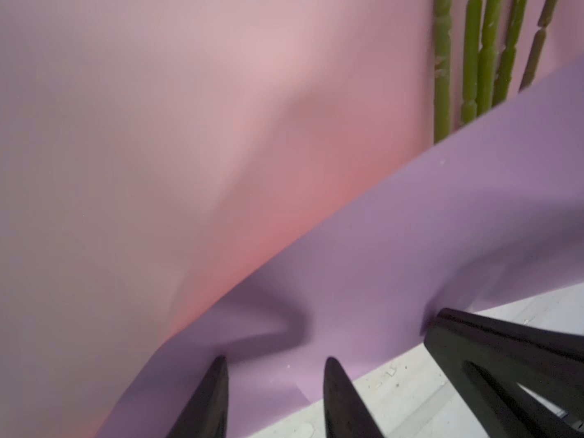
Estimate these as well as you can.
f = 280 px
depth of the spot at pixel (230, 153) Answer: 8.0cm
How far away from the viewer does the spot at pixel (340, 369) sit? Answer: 8.7cm
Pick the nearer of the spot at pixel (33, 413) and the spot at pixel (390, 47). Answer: the spot at pixel (33, 413)
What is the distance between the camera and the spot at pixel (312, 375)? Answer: 11.8cm
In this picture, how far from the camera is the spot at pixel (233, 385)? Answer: 9.9cm
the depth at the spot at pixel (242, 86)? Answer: 7.6cm
